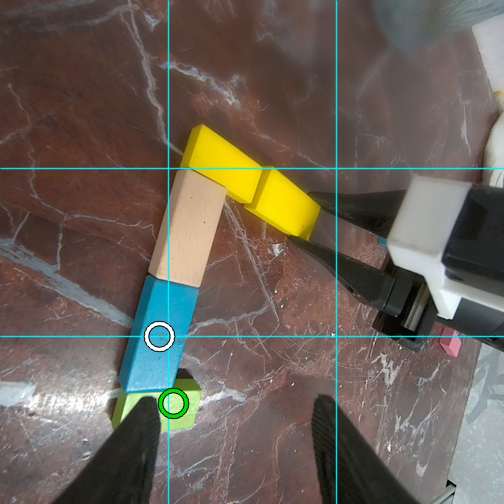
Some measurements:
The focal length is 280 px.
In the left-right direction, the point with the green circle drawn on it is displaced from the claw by 3.9cm left.
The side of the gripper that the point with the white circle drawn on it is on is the left.
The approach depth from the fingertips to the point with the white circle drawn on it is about 6.0cm.
